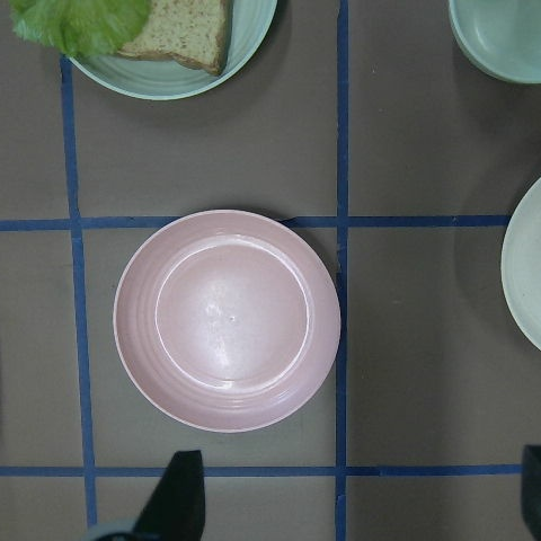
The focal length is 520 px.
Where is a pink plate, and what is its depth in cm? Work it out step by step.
Position in the image: (227, 312)
Opposite edges: (114, 321), (339, 321)
Apparent span = 339 - 114 = 225 px
Physical span ≈ 20.4 cm
Distance from the camera = focal length · physical span / apparent span = 520 · 20.4 / 225 = 47.1 cm
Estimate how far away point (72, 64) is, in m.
0.462
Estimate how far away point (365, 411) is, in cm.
50.3
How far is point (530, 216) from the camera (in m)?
0.464
